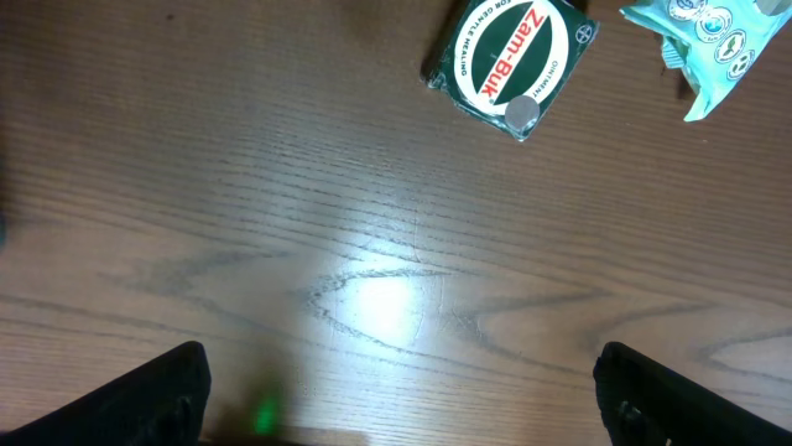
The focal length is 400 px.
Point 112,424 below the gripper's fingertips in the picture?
Yes.

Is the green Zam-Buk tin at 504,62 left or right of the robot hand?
To grasp the green Zam-Buk tin at 504,62, the jaws have to slide right.

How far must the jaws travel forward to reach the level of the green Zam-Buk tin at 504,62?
The axial distance from the jaws to the green Zam-Buk tin at 504,62 is 13.5 centimetres.

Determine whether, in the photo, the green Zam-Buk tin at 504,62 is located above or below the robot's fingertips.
In the photo, the green Zam-Buk tin at 504,62 is above the robot's fingertips.

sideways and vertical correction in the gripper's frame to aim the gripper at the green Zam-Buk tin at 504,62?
In the end effector's frame, pointing the fingers straight at the green Zam-Buk tin at 504,62 calls for a shift of 5.1 centimetres to the right and 5.7 centimetres up.

